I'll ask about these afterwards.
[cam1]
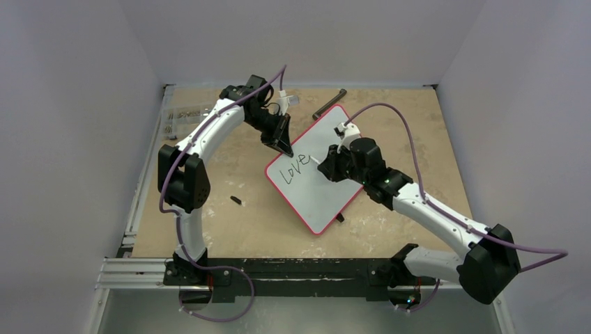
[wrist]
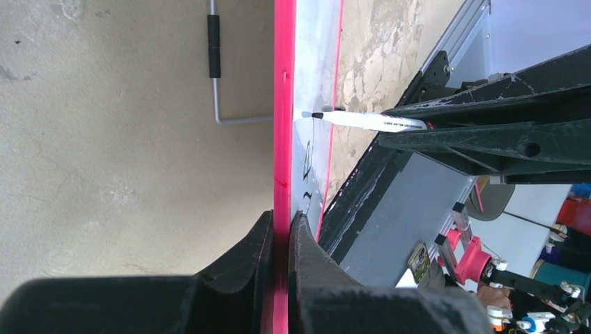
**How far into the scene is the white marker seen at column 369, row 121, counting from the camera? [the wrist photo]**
17.7 cm

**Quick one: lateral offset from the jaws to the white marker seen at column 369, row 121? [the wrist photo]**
right by 4.9 cm

